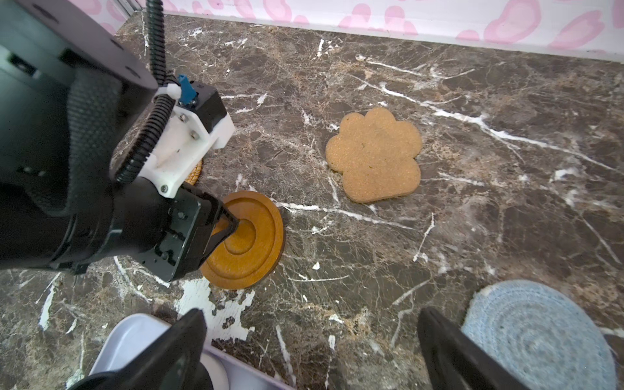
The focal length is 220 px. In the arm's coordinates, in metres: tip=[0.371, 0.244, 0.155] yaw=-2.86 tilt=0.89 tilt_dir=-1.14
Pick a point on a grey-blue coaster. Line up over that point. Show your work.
Grey-blue coaster: at (540, 337)
Going straight down, the gripper lands at: (332, 306)
Error right in the image ≈ 0.177 m
Error up in the image ≈ -0.023 m
Image right, in the arm's axes = (cos(yaw), sin(yaw)) = (cos(-2.86), sin(-2.86)) = (-0.961, -0.278)
Image up, in the arm's axes = (-sin(yaw), cos(yaw)) = (0.278, -0.961)
Move = error right × image right + error up × image up = 0.177 × (-0.961, -0.278) + (-0.023) × (0.278, -0.961) = (-0.176, -0.027) m
New position = tip + move = (0.371, 0.244) + (-0.176, -0.027) = (0.195, 0.217) m
Length of the move = √((-0.176)² + (-0.027)²) = 0.178 m
Lined up before moving (within 0.02 m)? 0.178 ≥ 0.02, so no
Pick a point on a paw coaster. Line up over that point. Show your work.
Paw coaster: at (374, 155)
Going straight down, the gripper lands at: (332, 306)
Error right in the image ≈ 0.060 m
Error up in the image ≈ 0.158 m
Image right, in the arm's axes = (cos(yaw), sin(yaw)) = (cos(-2.86), sin(-2.86)) = (-0.961, -0.278)
Image up, in the arm's axes = (-sin(yaw), cos(yaw)) = (0.278, -0.961)
Move = error right × image right + error up × image up = 0.060 × (-0.961, -0.278) + 0.158 × (0.278, -0.961) = (-0.014, -0.169) m
New position = tip + move = (0.371, 0.244) + (-0.014, -0.169) = (0.357, 0.075) m
Length of the move = √((-0.014)² + (-0.169)²) = 0.170 m
Lined up before moving (within 0.02 m)? 0.170 ≥ 0.02, so no
